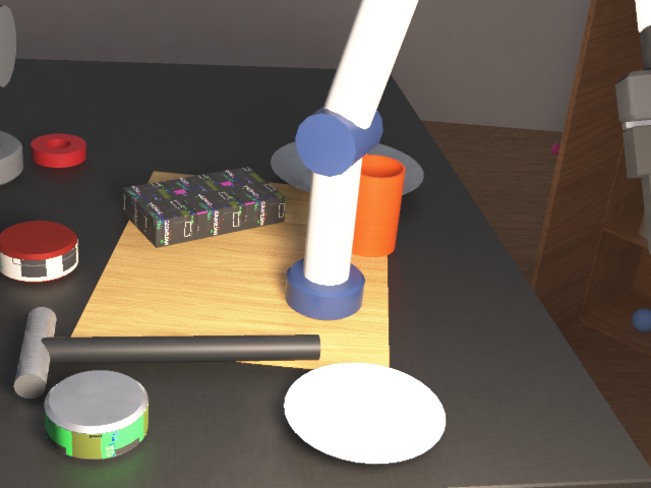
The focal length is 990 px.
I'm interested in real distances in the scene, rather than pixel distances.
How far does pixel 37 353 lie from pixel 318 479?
11.08 inches

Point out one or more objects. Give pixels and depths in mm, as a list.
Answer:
- mug (377, 205): 1130 mm
- plate (364, 413): 893 mm
- can (96, 415): 810 mm

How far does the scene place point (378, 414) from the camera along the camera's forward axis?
0.89 metres

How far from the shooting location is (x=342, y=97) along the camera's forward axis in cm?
92.9

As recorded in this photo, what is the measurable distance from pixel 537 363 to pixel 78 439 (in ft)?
1.50

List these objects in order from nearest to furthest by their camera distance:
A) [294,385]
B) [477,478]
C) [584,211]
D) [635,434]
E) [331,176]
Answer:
[477,478], [294,385], [331,176], [635,434], [584,211]

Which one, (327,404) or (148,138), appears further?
(148,138)

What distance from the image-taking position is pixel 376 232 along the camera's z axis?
1146mm

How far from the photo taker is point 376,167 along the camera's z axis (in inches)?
46.34

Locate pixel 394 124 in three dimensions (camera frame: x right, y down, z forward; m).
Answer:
(0.108, -0.187, 1.554)

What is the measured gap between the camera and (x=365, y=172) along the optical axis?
1179mm

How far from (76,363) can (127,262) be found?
202 mm

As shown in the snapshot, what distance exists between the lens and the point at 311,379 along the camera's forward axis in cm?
90.5

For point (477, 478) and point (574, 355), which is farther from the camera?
point (574, 355)

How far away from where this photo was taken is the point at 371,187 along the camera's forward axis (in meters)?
1.12

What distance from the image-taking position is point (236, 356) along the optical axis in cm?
93.8

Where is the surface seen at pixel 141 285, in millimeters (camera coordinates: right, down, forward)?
(-196, 44, 1062)

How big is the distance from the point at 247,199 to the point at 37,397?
399mm
